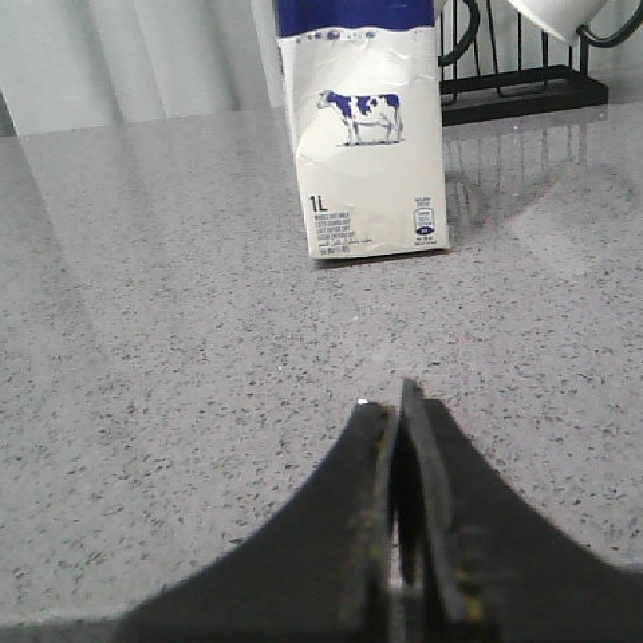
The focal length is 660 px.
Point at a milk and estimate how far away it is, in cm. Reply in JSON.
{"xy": [358, 56], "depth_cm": 29.7}
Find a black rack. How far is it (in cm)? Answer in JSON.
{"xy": [507, 97], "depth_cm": 63.7}
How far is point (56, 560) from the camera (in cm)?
19.0
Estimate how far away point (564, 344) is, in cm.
25.7
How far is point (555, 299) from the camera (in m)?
0.288
